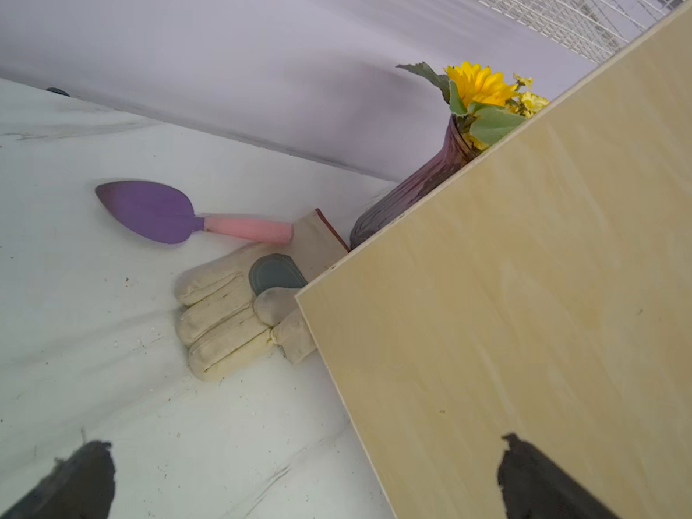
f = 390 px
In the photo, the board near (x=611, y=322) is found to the right of the gripper.
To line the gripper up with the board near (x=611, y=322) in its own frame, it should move 152 mm to the right and 37 mm down.
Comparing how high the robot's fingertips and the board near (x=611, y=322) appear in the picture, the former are lower.
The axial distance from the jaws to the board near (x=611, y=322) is 99 mm.
